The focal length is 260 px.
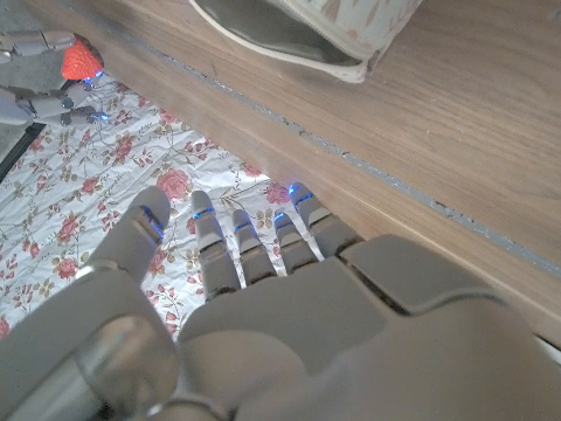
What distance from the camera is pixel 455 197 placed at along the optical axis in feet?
0.879

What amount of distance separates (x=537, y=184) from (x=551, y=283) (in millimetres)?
156

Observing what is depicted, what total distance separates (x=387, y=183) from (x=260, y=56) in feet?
0.630

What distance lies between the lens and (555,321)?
0.352 metres

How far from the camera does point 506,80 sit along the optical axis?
158 mm

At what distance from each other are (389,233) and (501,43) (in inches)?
12.99

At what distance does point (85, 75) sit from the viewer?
305 millimetres

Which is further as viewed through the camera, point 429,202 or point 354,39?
point 429,202

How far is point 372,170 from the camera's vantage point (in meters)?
0.316

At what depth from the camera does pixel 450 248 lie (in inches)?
14.27

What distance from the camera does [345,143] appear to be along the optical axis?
0.999 ft

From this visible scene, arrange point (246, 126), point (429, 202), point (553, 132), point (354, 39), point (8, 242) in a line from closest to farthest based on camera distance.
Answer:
point (354, 39), point (553, 132), point (429, 202), point (246, 126), point (8, 242)

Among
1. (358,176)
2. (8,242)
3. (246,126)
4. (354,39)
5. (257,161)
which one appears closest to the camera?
(354,39)

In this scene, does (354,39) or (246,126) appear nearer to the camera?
(354,39)

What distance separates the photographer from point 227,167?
63.6 centimetres

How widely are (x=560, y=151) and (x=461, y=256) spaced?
0.726 feet

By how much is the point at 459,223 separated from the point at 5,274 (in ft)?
3.265

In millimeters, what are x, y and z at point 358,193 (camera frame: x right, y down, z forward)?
(109, -22, 391)

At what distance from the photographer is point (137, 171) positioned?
66.5 cm

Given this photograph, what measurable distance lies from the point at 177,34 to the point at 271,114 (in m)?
0.148

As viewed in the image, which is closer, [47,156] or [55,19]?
[55,19]

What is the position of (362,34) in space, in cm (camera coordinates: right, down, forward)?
(4.2, -8.4, 14.3)

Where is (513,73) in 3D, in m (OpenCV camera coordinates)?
(0.122, -0.067, 0.153)
